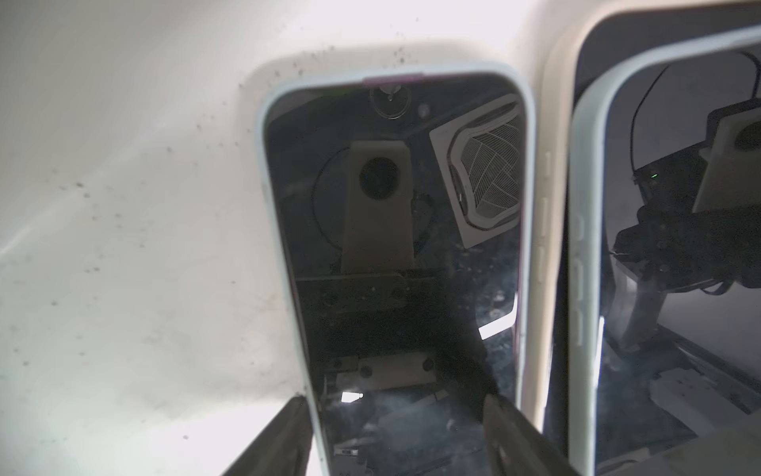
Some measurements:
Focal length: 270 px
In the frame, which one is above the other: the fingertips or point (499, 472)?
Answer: The fingertips.
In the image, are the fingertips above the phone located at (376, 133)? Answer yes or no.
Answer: No.
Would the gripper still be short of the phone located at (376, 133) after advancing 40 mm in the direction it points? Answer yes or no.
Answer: No.
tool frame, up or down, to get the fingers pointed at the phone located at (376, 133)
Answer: Up.
